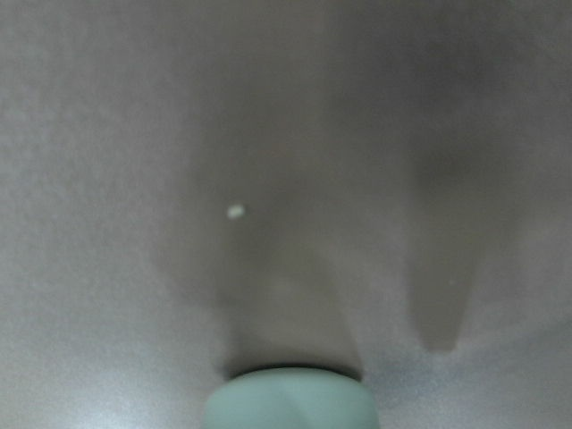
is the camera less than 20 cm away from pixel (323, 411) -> Yes.
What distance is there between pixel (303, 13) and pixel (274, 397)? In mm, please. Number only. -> 133
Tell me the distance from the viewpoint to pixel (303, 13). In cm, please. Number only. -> 11.6
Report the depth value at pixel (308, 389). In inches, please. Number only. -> 6.4
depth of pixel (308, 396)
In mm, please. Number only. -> 160
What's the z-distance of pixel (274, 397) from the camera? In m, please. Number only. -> 0.159
